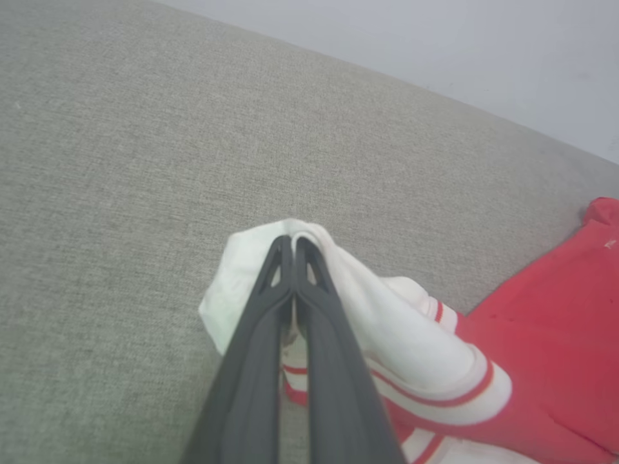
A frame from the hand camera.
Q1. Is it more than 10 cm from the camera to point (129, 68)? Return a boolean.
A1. true

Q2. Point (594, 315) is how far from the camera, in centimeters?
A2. 22.3 cm

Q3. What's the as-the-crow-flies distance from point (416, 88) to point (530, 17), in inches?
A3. 12.4 in

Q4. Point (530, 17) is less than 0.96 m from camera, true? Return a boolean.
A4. true

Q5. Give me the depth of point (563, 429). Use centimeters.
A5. 16.5 cm

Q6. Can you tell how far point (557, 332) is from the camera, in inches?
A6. 7.9 in

